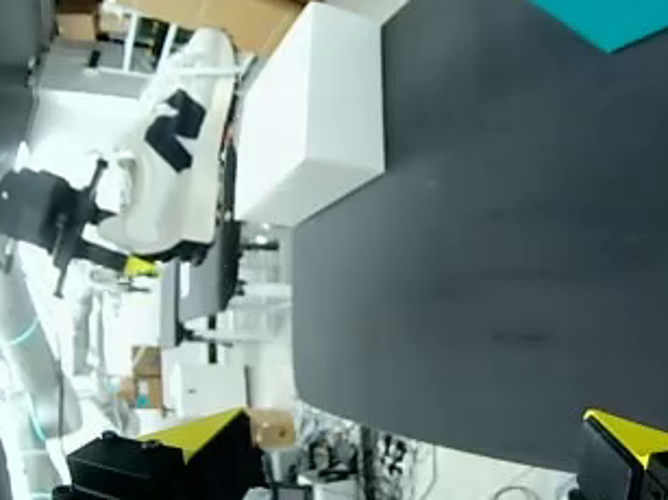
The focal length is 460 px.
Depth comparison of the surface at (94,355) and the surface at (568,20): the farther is the surface at (94,355).
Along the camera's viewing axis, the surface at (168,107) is 457mm out.
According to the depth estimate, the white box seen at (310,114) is 672mm from the camera.
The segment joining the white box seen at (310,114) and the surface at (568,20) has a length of 417mm.
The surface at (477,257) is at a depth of 522mm.
